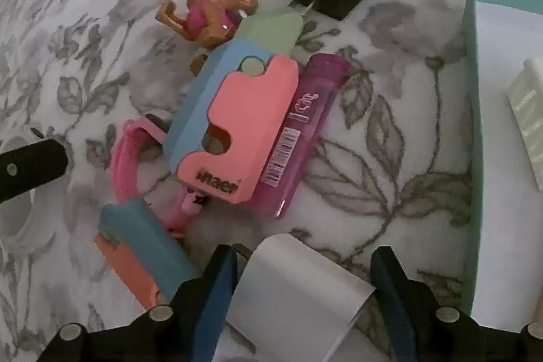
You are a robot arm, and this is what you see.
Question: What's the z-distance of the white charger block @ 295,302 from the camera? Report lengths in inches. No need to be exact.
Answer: 4 in from the camera.

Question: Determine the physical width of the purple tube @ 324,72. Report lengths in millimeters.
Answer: I'd say 16 mm.

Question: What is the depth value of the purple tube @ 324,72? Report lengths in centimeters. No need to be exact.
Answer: I'd say 14 cm.

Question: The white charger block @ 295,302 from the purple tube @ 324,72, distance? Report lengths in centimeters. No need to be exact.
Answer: Around 10 cm.

